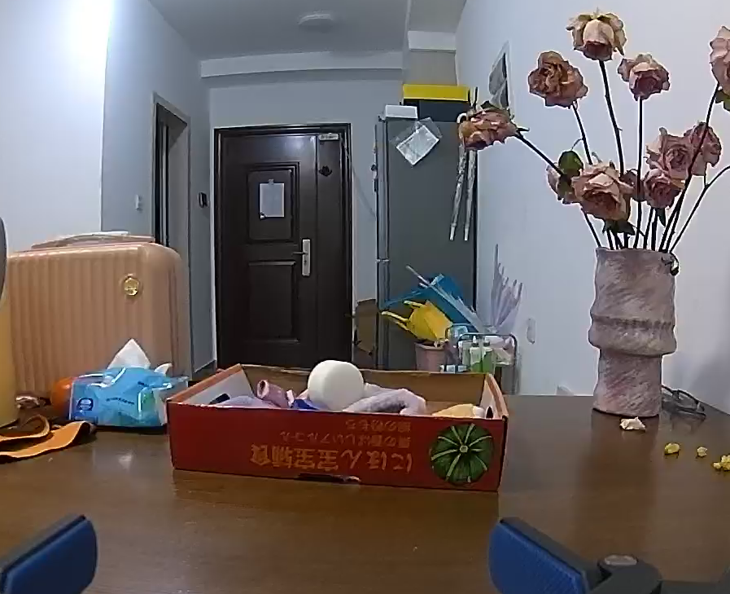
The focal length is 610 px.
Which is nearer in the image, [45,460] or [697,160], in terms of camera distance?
[45,460]

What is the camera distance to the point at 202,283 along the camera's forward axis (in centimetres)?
491.9

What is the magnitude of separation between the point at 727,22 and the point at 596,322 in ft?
1.872

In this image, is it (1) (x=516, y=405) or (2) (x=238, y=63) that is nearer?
(1) (x=516, y=405)

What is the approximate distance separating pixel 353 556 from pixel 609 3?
1.429 meters

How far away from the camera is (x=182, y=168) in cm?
443.2

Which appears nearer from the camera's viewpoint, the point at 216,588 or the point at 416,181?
the point at 216,588

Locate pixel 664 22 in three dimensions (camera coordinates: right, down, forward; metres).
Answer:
(0.613, -0.568, 1.029)

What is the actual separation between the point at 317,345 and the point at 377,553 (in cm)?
482.7

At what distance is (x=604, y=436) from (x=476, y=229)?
278.0 centimetres

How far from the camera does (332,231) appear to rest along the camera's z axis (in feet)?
16.967

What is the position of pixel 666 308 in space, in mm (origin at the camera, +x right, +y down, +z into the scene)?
(439, 4, 803)

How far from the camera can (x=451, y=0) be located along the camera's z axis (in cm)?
339.4

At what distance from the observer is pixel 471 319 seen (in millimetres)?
2841

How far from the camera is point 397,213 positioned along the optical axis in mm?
3435

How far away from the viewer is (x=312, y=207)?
5164 millimetres

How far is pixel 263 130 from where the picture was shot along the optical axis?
510.9 centimetres
